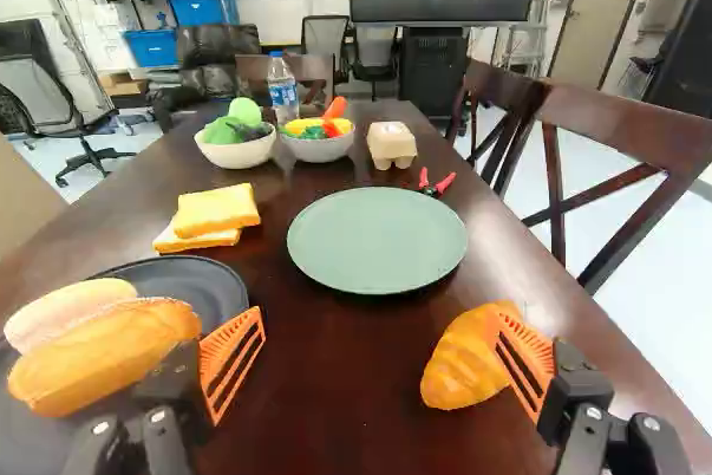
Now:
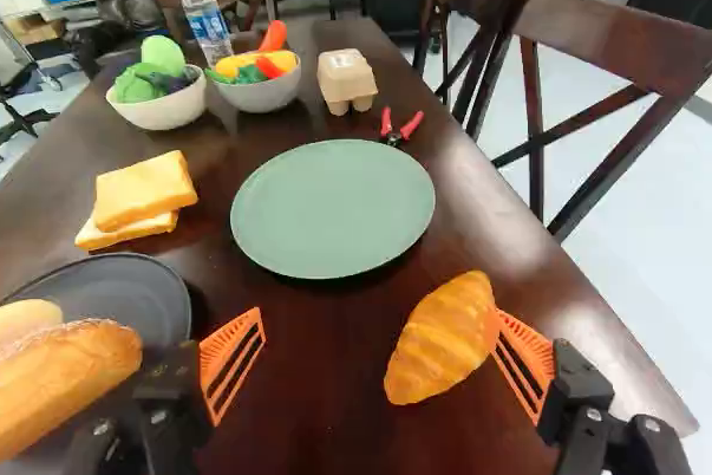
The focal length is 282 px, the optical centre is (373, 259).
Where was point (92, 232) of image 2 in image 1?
[169, 237]
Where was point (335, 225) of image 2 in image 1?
[377, 253]
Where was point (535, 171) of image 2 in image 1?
[557, 232]
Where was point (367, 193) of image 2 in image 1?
[406, 230]
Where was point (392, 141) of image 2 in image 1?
[429, 192]
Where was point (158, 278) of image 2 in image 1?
[223, 278]
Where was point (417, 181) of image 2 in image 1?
[450, 224]
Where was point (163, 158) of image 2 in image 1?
[236, 188]
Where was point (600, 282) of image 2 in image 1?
hidden
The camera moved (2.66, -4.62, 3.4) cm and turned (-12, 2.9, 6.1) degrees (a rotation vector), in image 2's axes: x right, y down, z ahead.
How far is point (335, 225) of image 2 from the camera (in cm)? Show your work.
Match in image 1: (377, 253)
Lens distortion: small
Without the rotation = (377, 253) rotated by (12, -2.9, -6.1) degrees = (359, 193)
Shift in y = 193 - 225 = -32 px
Pixels from centre = 193 - 259 = -66 px
Depth = (focal length · move down - pixels from centre · move ahead) / shift = (282 · (-4.62) - (-66) · 3.4) / (-32) = (-1302.84 - (-224.4)) / (-32) = -1078.44 / (-32) = 33.7 cm
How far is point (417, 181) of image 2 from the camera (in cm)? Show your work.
Match in image 1: (450, 224)
Lens distortion: small
Without the rotation = (450, 224) rotated by (12, -2.9, -6.1) degrees = (431, 155)
Shift in y = 155 - 181 = -26 px
Pixels from centre = 155 - 259 = -104 px
Depth = (focal length · move down - pixels from centre · move ahead) / shift = (282 · (-4.62) - (-104) · 3.4) / (-26) = (-1302.84 - (-353.6)) / (-26) = -949.24 / (-26) = 36.5 cm
